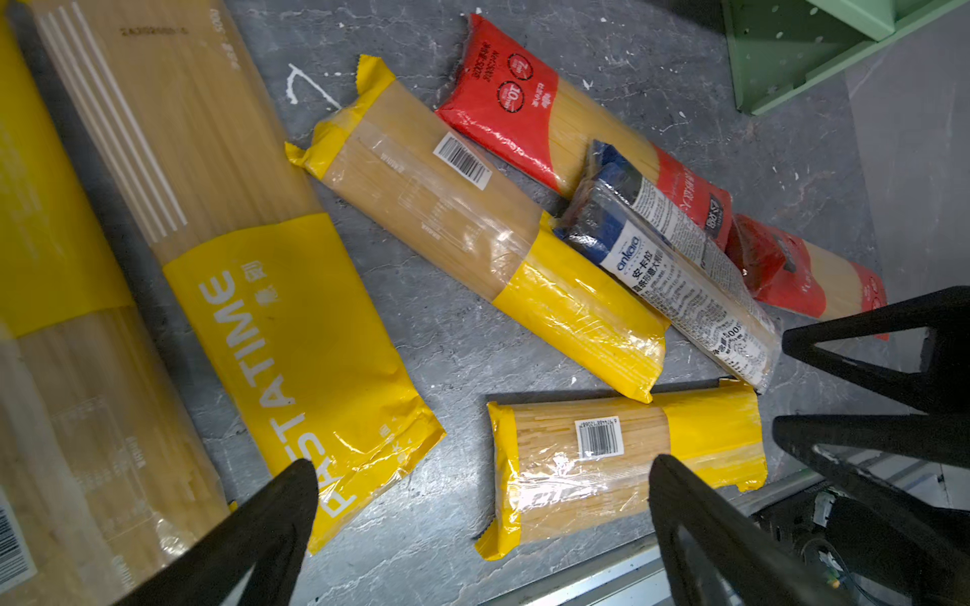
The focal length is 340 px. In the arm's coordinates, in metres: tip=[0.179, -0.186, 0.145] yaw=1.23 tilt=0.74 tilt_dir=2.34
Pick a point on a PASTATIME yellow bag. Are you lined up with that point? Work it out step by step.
PASTATIME yellow bag: pixel (273, 324)
Going straight down, the gripper lands at: (406, 416)
Error right in the image ≈ -0.070 m
Error up in the image ≈ 0.046 m
Image right, in the arm's axes = (cos(yaw), sin(yaw)) = (cos(1.23), sin(1.23)) = (0.334, 0.942)
Image up, in the arm's axes = (-sin(yaw), cos(yaw)) = (-0.942, 0.334)
Move = error right × image right + error up × image up = -0.070 × (0.334, 0.942) + 0.046 × (-0.942, 0.334) = (-0.067, -0.051) m
New position = tip + move = (0.179, -0.186) + (-0.067, -0.051) = (0.112, -0.237) m
Distance to move = √((-0.067)² + (-0.051)²) = 0.084 m
Lined up (within 0.02 m)? 0.084 ≥ 0.02, so no
